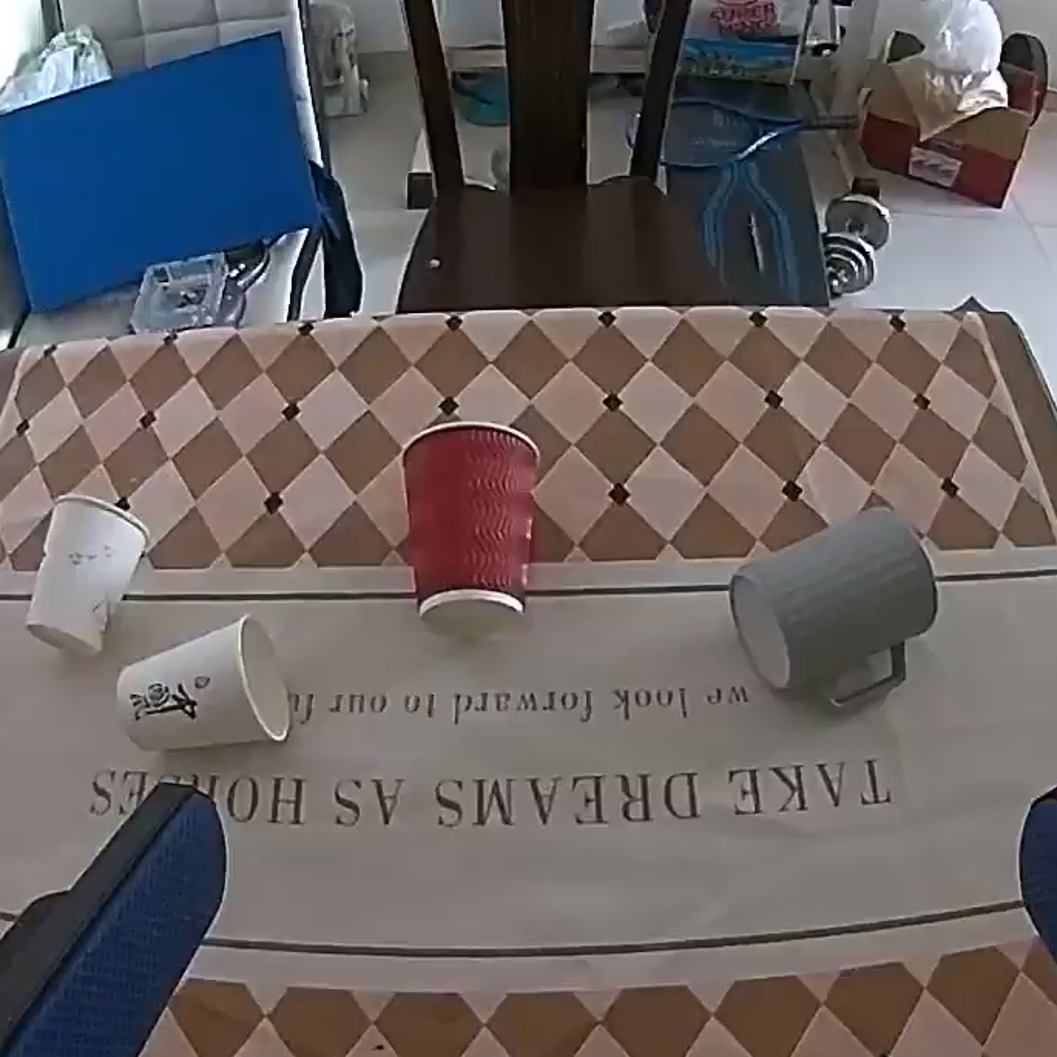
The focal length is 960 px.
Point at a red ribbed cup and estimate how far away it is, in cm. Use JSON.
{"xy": [471, 477], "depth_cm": 57.4}
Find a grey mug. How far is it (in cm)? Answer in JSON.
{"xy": [823, 610], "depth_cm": 53.2}
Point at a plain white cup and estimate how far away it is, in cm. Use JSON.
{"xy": [93, 539], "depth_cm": 55.4}
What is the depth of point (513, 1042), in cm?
45.5
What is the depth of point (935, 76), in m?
1.938
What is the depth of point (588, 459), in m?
0.685
